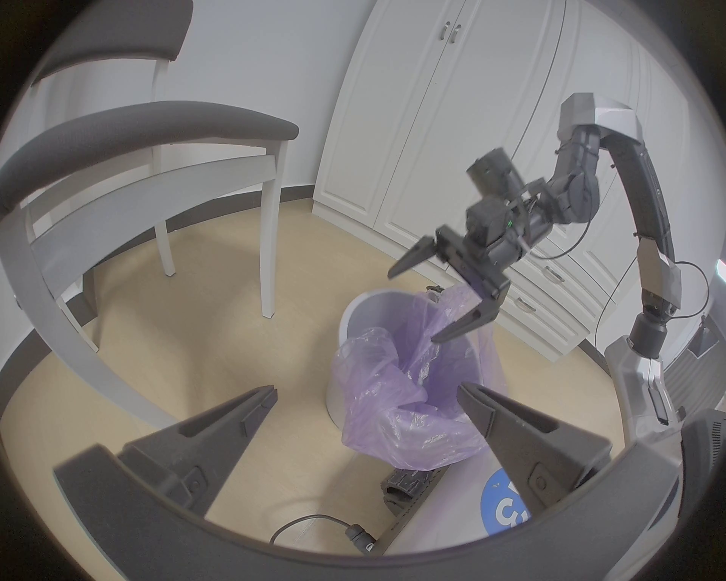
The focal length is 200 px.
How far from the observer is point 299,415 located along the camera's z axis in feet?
1.127

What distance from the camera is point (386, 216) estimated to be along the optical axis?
0.865 metres

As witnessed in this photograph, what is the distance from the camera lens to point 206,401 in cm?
29.1

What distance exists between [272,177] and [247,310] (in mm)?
359

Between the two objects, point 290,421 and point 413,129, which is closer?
point 290,421

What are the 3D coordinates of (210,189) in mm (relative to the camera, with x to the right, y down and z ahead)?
(-155, -104, 155)

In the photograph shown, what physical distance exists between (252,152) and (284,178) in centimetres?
27.0

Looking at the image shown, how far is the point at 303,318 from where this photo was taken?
528 mm

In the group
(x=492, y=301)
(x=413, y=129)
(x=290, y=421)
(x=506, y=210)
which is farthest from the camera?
(x=413, y=129)

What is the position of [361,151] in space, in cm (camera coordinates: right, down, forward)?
(-0.6, -62.7, 77.0)

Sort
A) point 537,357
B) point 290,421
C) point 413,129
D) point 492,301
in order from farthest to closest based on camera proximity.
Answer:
1. point 537,357
2. point 413,129
3. point 290,421
4. point 492,301

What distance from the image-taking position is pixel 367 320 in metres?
0.336

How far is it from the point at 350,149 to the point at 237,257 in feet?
2.227

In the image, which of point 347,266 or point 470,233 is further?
point 347,266

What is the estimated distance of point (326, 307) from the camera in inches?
23.06

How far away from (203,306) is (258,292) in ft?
0.528

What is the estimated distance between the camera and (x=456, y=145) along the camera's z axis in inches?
23.26

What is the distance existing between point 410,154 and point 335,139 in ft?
1.255

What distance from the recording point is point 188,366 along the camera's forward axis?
0.321 m

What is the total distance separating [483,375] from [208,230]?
39.09 inches

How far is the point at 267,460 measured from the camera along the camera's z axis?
0.261 metres

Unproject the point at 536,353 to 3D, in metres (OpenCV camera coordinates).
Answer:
(0.865, 0.307, 0.751)

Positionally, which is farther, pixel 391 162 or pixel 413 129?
pixel 391 162
